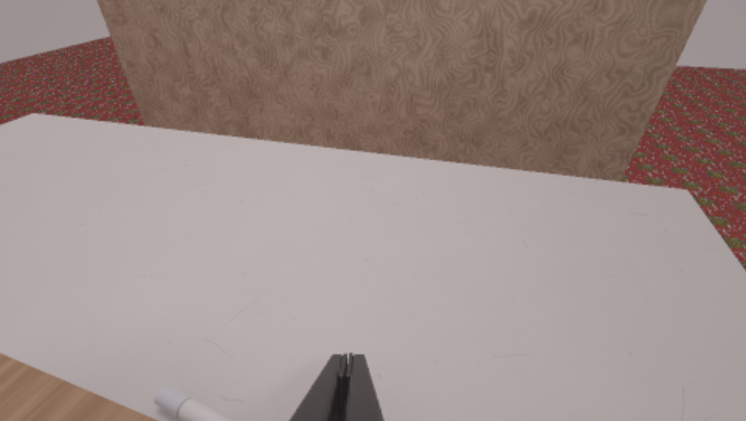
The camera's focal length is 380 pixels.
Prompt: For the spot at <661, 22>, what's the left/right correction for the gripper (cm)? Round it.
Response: 24 cm right

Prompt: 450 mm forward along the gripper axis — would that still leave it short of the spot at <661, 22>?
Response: No

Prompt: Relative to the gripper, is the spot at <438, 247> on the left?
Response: No

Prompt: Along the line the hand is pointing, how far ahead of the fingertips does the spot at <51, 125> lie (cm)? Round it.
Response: 22 cm

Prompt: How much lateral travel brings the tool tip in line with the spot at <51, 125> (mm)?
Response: 286 mm left

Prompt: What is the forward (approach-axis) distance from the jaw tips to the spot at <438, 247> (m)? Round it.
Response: 0.08 m

